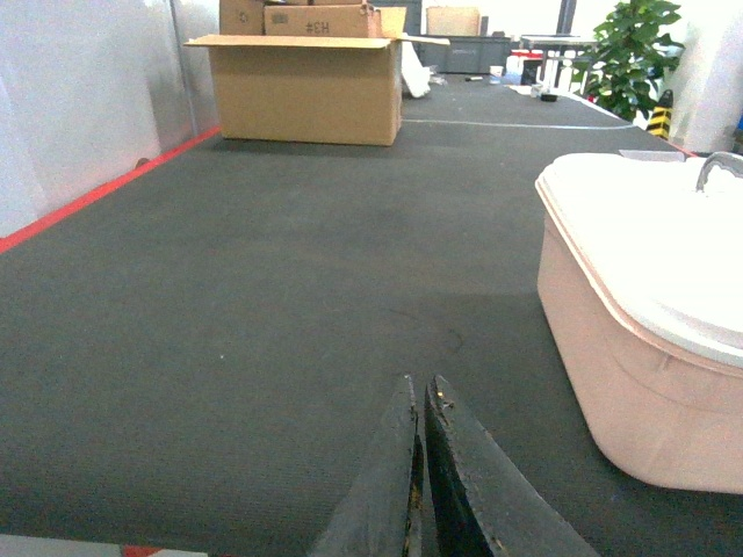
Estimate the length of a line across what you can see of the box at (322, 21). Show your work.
Real span ≈ 27.8 cm
Opposite edges: (266, 21), (380, 21)
Apparent span = 380 − 266 = 114 px
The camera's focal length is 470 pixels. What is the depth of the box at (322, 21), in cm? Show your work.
Depth = focal length × real span ÷ apparent span = 470 × 27.8 ÷ 114 = 114.6 cm
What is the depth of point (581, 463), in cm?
35.3
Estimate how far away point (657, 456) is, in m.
0.31
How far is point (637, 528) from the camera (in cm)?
31.7
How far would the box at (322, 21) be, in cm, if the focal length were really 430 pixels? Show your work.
Depth = focal length × real span ÷ apparent span = 430 × 27.8 ÷ 114 = 104.9 cm
